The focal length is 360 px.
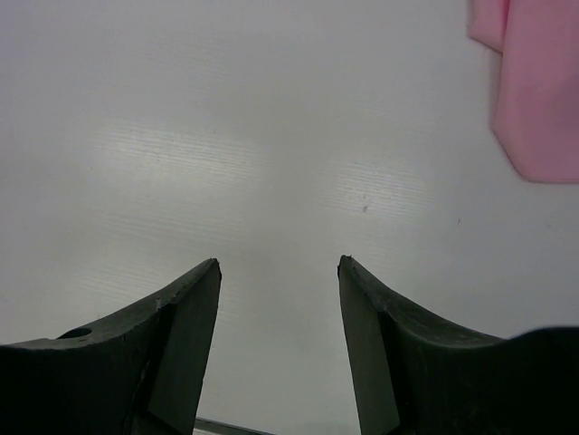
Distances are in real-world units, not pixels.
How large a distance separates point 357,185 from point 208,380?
0.794 feet

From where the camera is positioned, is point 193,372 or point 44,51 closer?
point 193,372

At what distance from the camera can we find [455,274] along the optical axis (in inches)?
13.61

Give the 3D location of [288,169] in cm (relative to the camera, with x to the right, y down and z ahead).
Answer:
(-0.3, -5.0, 35.3)

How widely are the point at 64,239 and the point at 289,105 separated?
263mm

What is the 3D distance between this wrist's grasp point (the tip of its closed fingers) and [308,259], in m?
0.20

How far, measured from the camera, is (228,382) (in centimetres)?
35.1

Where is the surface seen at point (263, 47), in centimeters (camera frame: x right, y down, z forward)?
(-2.8, -17.3, 35.6)

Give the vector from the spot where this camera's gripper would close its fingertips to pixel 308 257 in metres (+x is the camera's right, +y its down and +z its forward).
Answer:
(0.022, 0.017, 0.202)

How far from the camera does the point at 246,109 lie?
0.36 m

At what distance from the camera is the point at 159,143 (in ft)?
1.17

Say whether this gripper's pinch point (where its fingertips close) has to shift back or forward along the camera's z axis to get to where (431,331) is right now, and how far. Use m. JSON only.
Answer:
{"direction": "back", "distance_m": 0.072}

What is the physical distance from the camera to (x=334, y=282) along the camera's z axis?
0.35 metres

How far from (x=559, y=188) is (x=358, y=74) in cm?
22.4

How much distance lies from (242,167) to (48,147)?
7.92 inches

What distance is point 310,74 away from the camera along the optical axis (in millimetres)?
354

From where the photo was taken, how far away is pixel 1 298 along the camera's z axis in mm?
360

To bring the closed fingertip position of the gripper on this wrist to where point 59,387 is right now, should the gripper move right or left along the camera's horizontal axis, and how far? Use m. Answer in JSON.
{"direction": "left", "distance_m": 0.029}

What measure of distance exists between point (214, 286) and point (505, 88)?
334 mm

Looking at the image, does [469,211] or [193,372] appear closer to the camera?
[193,372]

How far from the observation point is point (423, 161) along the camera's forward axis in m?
0.35

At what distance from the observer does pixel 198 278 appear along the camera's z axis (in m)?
0.12

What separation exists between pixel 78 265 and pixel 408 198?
33.6 cm

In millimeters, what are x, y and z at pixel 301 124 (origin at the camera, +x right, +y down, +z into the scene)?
(10, -94, 354)
